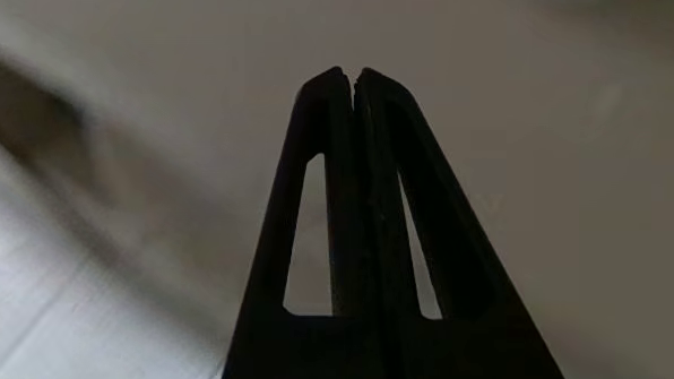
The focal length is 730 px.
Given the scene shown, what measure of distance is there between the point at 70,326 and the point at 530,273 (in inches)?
46.48

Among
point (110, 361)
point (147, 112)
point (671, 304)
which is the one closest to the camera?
point (671, 304)

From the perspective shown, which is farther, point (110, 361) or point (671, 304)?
point (110, 361)

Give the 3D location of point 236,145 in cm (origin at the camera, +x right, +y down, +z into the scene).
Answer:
(-4.7, -2.2, 34.5)

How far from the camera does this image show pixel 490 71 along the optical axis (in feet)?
1.115

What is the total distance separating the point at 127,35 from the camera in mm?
390

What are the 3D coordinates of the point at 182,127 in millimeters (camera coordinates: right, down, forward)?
(-76, -31, 356)

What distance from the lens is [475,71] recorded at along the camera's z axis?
341mm

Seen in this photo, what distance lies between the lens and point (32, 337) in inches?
51.84

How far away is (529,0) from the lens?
0.355m

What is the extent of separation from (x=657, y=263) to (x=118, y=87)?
0.262 metres

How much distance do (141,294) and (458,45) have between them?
42.05 inches

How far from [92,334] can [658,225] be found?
1175 mm

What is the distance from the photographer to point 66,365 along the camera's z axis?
4.210 feet

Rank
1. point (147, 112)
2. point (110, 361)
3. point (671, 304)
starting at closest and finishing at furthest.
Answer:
1. point (671, 304)
2. point (147, 112)
3. point (110, 361)

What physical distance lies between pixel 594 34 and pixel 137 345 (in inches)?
43.19

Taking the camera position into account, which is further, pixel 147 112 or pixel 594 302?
pixel 147 112

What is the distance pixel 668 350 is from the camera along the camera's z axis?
27.3 centimetres

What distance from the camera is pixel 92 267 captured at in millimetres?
1355

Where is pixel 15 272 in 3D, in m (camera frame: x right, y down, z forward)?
(-0.614, 0.156, 1.387)

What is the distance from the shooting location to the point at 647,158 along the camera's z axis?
0.307m

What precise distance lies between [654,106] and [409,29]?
0.115 metres

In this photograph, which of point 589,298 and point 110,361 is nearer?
point 589,298
